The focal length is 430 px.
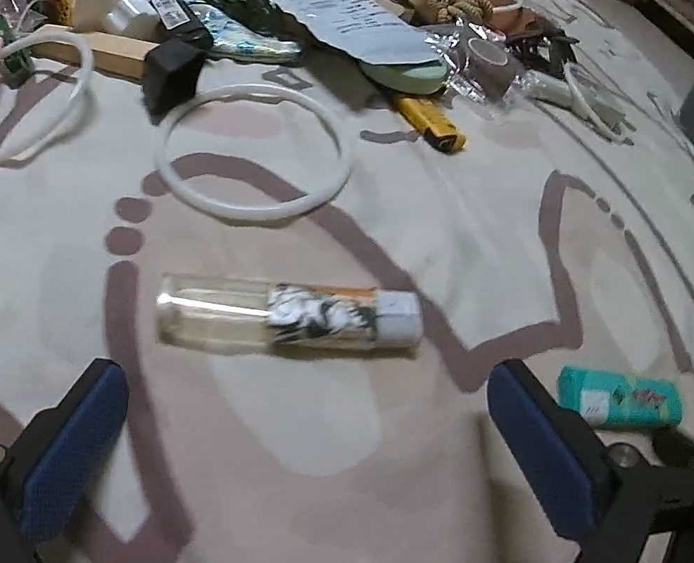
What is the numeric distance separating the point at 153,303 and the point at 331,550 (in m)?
0.09

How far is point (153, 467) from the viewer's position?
94mm

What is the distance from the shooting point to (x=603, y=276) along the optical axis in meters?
0.19

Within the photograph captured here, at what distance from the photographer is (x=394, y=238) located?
16.0 centimetres

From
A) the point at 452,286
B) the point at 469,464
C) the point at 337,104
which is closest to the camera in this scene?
the point at 469,464

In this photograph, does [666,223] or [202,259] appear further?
[666,223]

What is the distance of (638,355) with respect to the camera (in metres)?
0.17

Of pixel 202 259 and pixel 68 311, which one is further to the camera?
pixel 202 259

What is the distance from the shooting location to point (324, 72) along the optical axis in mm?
215

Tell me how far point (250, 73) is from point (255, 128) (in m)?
0.05

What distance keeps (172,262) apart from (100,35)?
147 millimetres

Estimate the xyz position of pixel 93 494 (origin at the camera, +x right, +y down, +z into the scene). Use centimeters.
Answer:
(-6.0, 5.5, 8.4)

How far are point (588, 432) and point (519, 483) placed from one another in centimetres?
5.1

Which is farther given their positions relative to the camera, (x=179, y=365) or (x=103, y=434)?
(x=179, y=365)

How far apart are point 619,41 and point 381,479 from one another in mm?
755

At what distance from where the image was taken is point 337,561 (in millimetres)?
94

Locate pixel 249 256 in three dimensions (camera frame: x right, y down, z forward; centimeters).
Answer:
(-3.2, -0.8, 13.9)

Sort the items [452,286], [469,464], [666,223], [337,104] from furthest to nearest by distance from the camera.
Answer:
1. [666,223]
2. [337,104]
3. [452,286]
4. [469,464]

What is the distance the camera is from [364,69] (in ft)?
0.70

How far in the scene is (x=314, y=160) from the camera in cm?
17.3

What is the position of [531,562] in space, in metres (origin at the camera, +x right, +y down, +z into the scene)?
(0.059, 0.089, 0.106)

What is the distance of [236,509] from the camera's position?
0.10 meters

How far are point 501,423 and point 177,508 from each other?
0.282 ft
